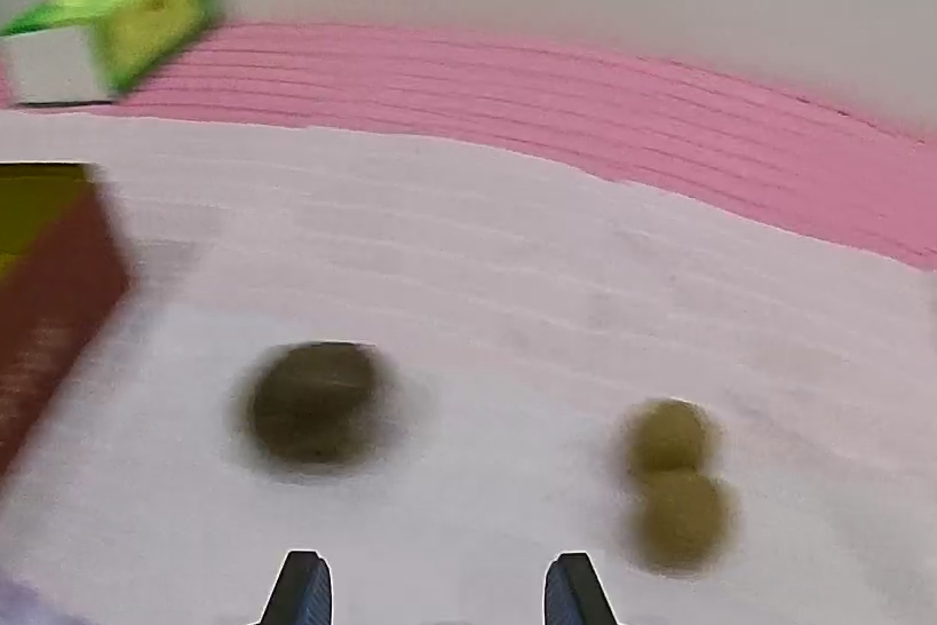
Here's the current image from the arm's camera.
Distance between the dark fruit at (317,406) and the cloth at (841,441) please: About 16 cm
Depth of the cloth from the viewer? About 19 cm
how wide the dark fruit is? About 4 cm
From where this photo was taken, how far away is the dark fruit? About 18 cm
